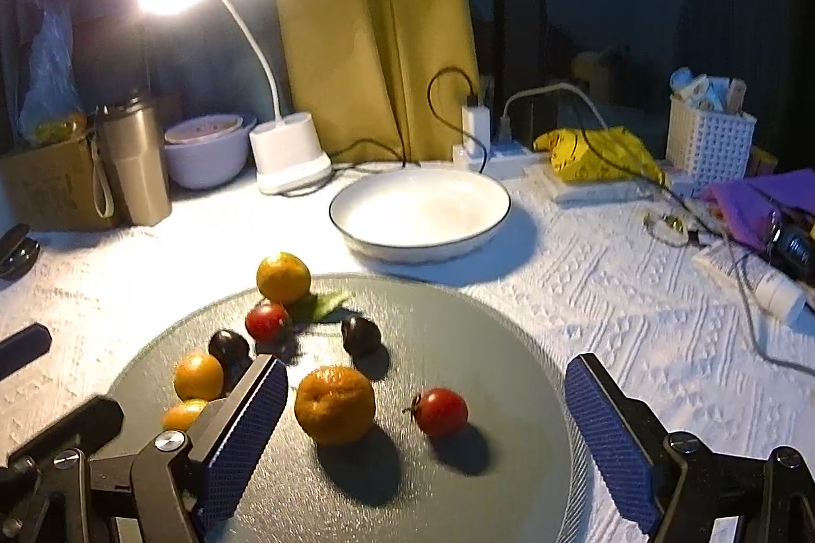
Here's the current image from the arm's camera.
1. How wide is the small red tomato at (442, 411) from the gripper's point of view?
29 millimeters
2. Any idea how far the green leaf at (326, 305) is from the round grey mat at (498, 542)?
211 millimeters
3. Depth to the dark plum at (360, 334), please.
254 millimeters
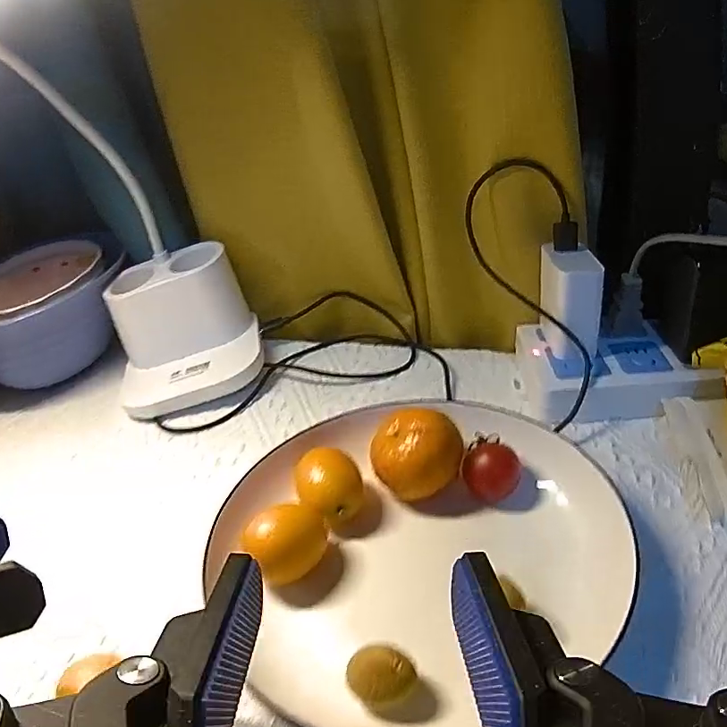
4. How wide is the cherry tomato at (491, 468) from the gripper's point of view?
30 millimeters
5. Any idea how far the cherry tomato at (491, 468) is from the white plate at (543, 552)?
46 millimeters
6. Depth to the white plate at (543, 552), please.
231 millimeters
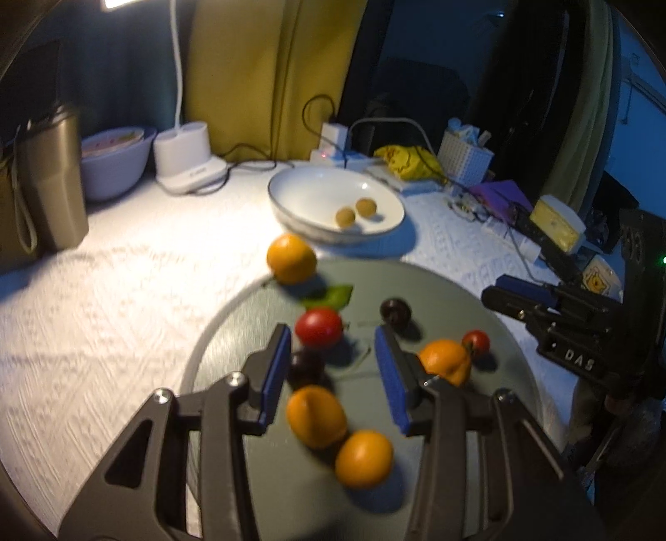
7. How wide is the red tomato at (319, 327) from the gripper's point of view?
34 millimeters
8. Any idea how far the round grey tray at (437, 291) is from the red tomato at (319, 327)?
151 millimeters
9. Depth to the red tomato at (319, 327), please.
170 millimeters
